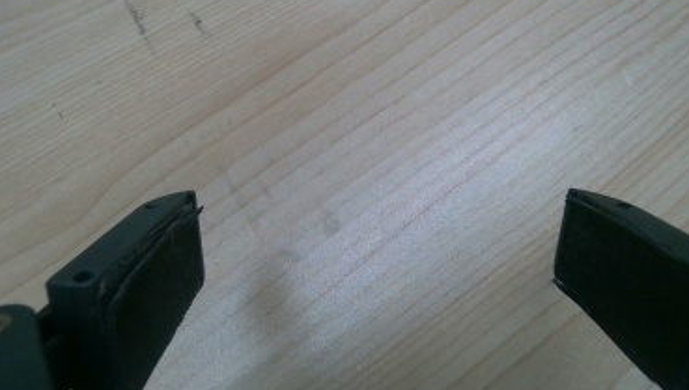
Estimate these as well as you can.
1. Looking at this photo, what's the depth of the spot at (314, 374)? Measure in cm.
11.6
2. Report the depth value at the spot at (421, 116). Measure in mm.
140
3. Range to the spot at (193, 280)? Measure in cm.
8.9
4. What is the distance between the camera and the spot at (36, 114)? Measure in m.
0.153
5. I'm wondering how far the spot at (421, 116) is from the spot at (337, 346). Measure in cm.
8.0
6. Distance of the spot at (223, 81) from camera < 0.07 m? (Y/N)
N
